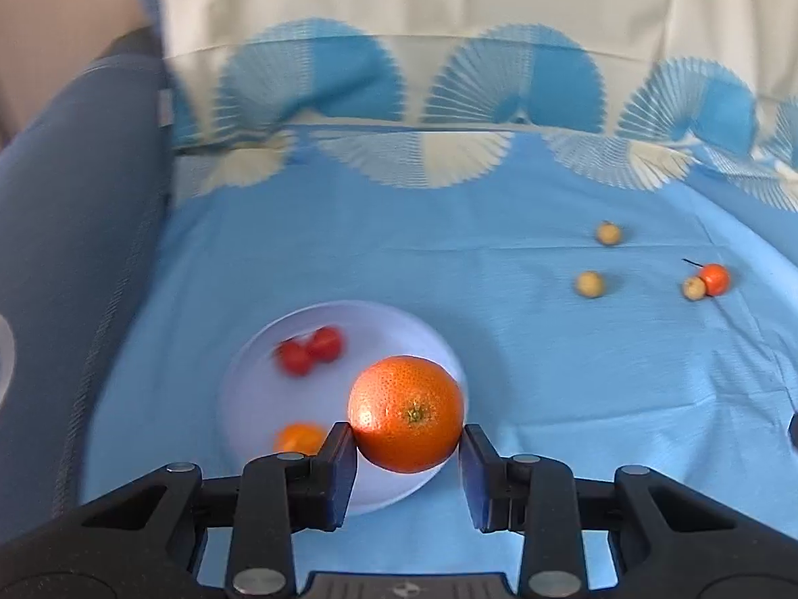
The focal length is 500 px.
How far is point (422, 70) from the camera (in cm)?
60.8
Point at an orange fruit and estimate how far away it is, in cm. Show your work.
Pixel: (403, 400)
Edge pixels: (405, 355), (405, 472)
Apparent size = 472 − 355 = 117 px
Real size ≈ 3.4 cm
Depth = focal length × real size / apparent size = 500 × 3.4 / 117 = 14.5 cm
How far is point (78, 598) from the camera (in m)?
0.05
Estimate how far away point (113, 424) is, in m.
0.36
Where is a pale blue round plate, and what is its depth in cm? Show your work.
Pixel: (261, 397)
Edge pixels: (221, 400), (445, 342)
Apparent size = √((445 − 221)² + (400 − 342)²) = 231 px
Real size ≈ 19.5 cm
Depth = focal length × real size / apparent size = 500 × 19.5 / 231 = 42.2 cm
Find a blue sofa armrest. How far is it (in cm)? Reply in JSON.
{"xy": [54, 235], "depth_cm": 36.2}
